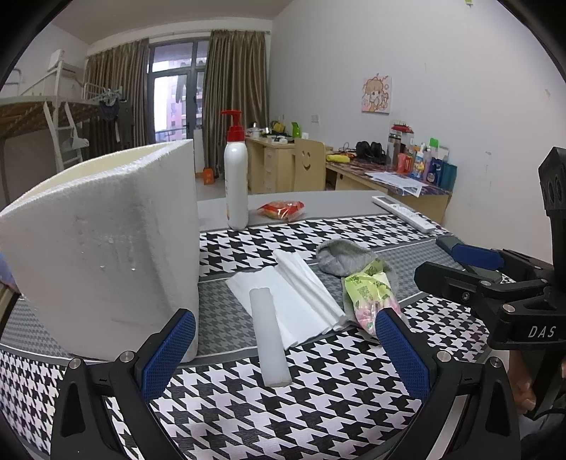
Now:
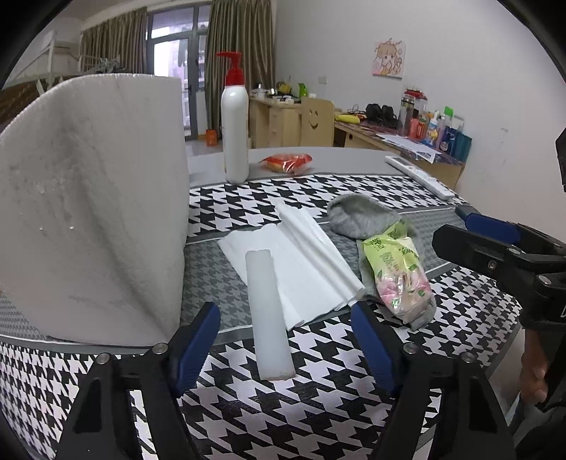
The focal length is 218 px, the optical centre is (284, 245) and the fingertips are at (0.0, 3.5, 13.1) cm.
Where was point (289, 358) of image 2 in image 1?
[287, 370]
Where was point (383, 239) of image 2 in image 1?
[360, 275]
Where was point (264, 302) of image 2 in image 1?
[266, 328]
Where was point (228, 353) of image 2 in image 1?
[238, 367]
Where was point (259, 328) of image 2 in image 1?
[262, 347]
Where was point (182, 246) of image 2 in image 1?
[196, 284]
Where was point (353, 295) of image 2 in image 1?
[336, 321]
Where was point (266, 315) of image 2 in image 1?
[267, 338]
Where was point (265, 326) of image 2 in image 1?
[266, 346]
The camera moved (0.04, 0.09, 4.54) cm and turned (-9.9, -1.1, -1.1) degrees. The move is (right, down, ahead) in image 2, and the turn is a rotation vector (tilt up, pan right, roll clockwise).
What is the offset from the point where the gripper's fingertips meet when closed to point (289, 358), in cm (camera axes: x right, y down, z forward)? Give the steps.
Match in image 1: (287, 370)
Lens distortion: too large to triangulate
Estimated depth: about 12.1 cm
Right of the camera: about 0.3 cm
Down from the camera: about 6.9 cm
From the fingertips = (right, down, depth) - fingertips = (0.3, 6.9, 12.1) - (0.0, 3.5, 13.1) = (0.3, 3.4, -1.0) cm
Between the fingers? no
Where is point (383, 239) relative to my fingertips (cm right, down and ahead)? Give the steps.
Match in image 1: (360, 275)
Lens distortion: too large to triangulate
Estimated depth: about 16.3 cm
Right of the camera: about 8.0 cm
Down from the camera: about -0.6 cm
From the fingertips = (right, down, depth) - fingertips = (8.0, -0.6, 16.3) - (0.0, 3.5, 13.1) = (8.0, -4.1, 3.2) cm
Between the fingers? no
